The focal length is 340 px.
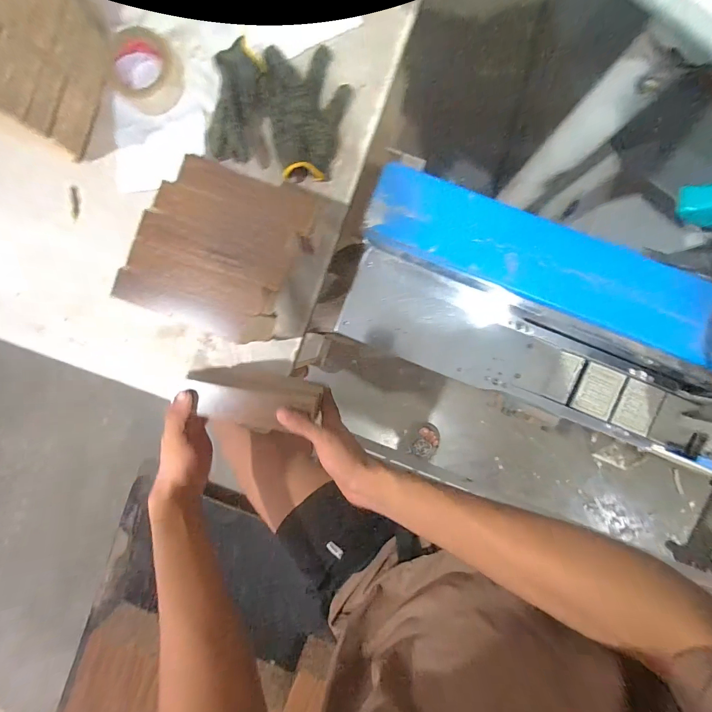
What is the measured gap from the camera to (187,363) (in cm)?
58.2

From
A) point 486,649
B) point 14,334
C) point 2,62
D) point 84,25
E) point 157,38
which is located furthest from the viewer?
point 14,334

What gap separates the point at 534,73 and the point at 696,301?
3.681 feet

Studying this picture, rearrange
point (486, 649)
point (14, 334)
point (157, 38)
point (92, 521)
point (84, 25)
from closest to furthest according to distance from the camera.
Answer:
point (486, 649) < point (84, 25) < point (157, 38) < point (14, 334) < point (92, 521)

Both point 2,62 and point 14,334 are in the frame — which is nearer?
point 2,62

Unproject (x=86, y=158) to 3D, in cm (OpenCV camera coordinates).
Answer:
(-45.1, -33.0, 57.2)

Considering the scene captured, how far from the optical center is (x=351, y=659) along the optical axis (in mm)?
379

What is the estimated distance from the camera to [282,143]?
554 mm

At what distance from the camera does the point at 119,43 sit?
1.742ft

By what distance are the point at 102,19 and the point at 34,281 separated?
0.452 meters

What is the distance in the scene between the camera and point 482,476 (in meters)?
1.462

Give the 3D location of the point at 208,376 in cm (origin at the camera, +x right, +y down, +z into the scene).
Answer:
(-19.8, 2.7, 45.8)

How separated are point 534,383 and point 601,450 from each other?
1184mm

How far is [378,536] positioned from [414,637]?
5.56 inches

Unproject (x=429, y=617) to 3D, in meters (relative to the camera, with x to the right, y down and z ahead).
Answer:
(0.080, 0.285, 0.372)

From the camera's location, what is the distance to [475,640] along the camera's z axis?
33.3 cm

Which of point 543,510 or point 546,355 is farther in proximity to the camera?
point 543,510

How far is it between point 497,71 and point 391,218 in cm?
118.8

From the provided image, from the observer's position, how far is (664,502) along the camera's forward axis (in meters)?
1.465

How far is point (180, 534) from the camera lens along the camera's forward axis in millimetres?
408

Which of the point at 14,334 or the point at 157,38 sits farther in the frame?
the point at 14,334

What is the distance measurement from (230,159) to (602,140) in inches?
21.26

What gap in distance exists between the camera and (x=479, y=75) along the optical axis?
1.225 meters
